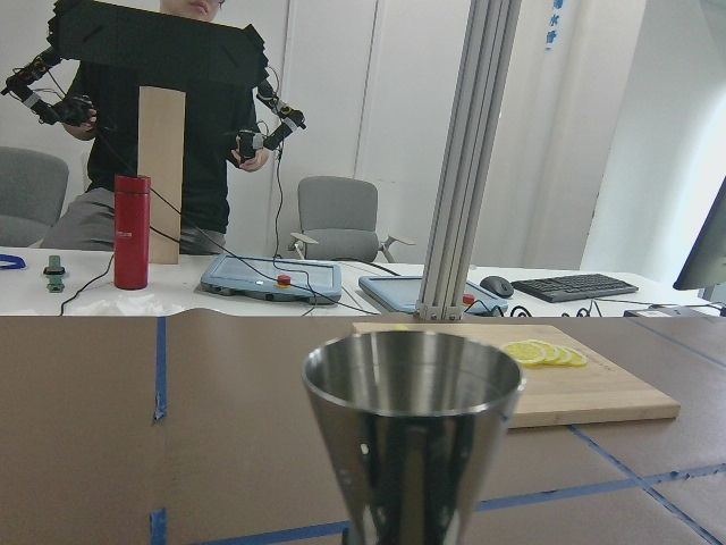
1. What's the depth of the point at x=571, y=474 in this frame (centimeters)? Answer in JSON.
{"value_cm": 47.0}
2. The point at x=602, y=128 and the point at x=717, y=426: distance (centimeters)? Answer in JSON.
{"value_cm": 209.9}
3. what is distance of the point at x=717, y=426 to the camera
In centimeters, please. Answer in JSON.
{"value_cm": 59.9}
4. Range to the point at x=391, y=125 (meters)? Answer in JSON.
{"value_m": 2.706}
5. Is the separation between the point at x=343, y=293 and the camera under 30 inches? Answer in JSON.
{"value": false}
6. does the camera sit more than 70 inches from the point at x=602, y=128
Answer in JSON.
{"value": true}
